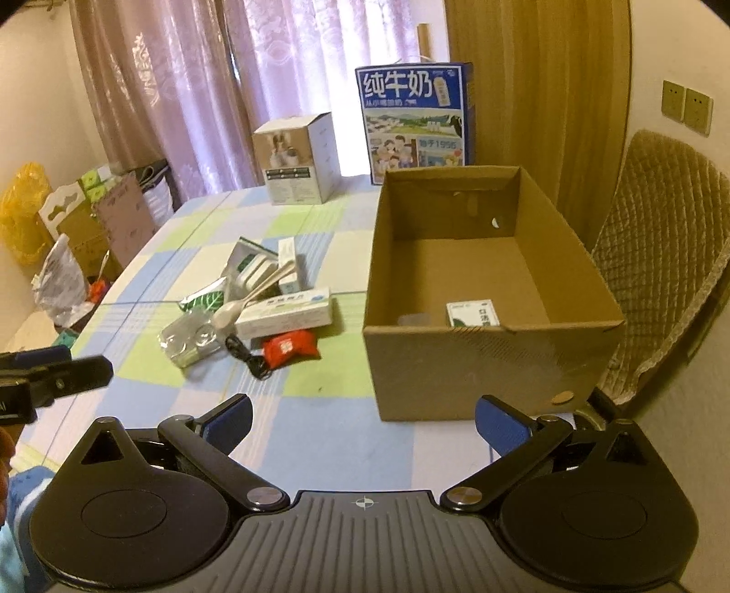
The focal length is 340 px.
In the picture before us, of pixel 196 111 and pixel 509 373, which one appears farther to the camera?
pixel 196 111

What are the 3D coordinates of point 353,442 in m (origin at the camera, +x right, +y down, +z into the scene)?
(-0.009, 0.122, 0.317)

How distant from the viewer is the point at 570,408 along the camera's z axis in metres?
0.29

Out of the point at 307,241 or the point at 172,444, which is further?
the point at 307,241

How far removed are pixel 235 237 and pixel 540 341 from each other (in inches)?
23.89

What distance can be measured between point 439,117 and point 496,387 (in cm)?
52.6

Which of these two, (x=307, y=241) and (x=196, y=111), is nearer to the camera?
(x=307, y=241)

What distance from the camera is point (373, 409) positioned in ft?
1.12

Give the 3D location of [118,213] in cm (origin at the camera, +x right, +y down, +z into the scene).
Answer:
(-102.6, -43.3, 112.1)

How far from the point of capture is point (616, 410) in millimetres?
306

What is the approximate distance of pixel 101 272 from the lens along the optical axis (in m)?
1.07

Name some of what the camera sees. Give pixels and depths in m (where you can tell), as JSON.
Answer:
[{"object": "quilted chair", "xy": [661, 255]}, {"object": "small white-and-green carton", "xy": [472, 313], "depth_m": 0.375}]

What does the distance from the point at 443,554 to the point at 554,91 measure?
0.91 metres

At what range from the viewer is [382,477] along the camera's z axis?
28.6 cm

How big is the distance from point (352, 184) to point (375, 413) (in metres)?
0.58

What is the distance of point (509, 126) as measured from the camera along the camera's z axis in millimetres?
673

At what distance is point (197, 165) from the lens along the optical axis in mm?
1534

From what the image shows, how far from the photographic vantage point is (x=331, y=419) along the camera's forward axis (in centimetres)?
33.9
